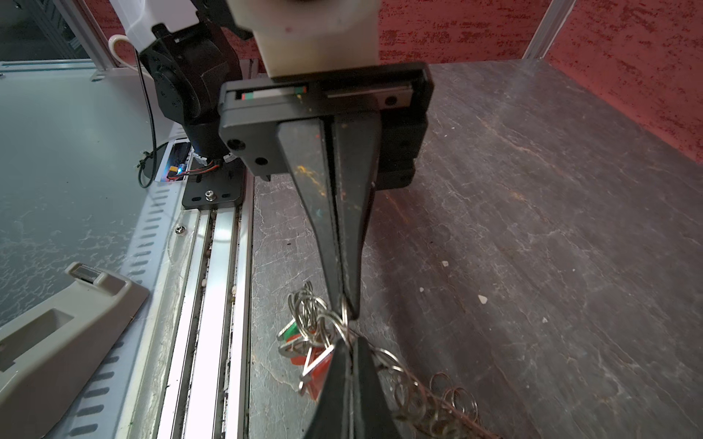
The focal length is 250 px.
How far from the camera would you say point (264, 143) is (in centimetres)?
11.9

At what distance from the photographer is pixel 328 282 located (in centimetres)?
10.1

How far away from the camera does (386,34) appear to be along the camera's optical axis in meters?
0.580

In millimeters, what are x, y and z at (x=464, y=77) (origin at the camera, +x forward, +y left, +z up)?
(553, -263, 283)

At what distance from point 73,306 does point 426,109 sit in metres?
0.302

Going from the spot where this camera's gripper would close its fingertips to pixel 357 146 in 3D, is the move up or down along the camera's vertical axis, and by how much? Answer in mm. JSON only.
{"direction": "up", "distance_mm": 77}

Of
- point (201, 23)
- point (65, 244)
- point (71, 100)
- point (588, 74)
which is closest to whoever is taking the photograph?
point (201, 23)

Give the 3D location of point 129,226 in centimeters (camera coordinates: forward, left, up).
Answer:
(28.8, 25.4, -1.6)

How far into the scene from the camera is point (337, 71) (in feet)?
0.387

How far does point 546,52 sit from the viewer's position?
0.656 metres

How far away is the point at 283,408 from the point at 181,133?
0.393 m

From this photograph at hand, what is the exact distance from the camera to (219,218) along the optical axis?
30.4cm

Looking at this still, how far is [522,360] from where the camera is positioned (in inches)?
8.82

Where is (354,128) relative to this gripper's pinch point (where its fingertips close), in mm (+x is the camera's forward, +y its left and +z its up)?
(14, -4, 85)

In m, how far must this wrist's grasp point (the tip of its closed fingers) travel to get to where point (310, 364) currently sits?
0.030

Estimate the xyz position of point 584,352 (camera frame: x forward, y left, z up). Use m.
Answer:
(0.231, -0.222, -0.122)

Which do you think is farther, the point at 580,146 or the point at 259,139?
the point at 580,146

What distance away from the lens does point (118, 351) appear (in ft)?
0.704

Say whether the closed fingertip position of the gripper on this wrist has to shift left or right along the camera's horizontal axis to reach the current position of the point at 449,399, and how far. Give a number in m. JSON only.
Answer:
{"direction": "right", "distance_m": 0.086}

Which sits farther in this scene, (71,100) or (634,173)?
(71,100)

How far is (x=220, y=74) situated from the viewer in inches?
10.47

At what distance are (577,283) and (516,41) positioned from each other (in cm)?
65.9

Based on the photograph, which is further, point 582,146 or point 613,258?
point 582,146

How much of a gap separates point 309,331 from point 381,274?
16.3cm

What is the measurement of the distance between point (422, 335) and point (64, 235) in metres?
0.401

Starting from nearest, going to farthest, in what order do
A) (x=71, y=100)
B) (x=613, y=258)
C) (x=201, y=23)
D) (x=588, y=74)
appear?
(x=201, y=23)
(x=613, y=258)
(x=71, y=100)
(x=588, y=74)

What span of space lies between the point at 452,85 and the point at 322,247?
556mm
